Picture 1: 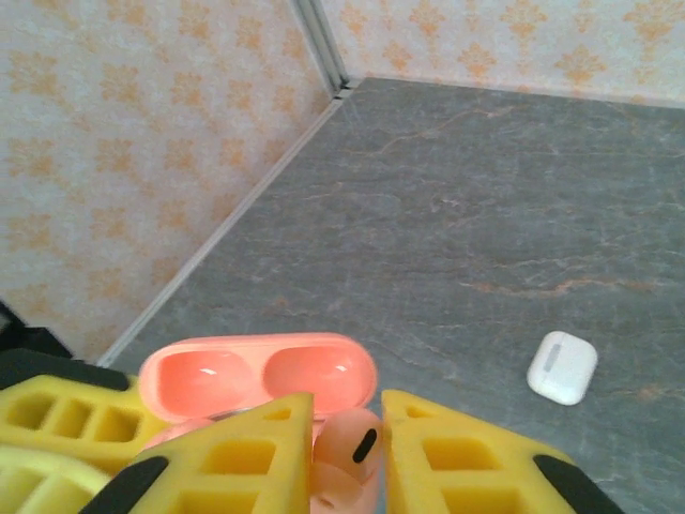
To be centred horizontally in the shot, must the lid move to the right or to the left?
right
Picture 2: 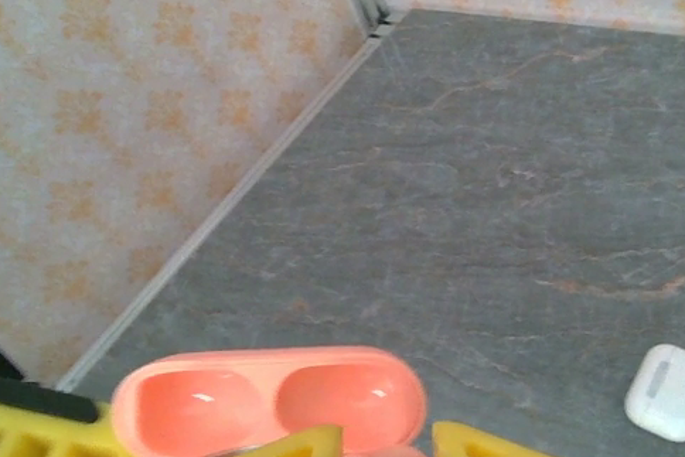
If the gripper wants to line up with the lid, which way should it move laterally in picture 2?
left
